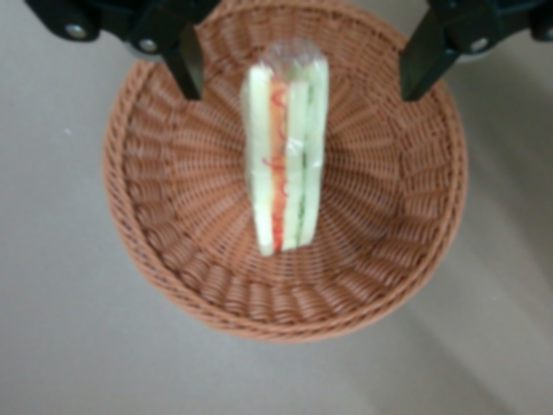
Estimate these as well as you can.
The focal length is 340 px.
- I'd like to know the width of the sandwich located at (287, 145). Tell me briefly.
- roughly 55 millimetres
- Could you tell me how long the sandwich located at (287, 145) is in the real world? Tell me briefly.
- It's 157 millimetres long.
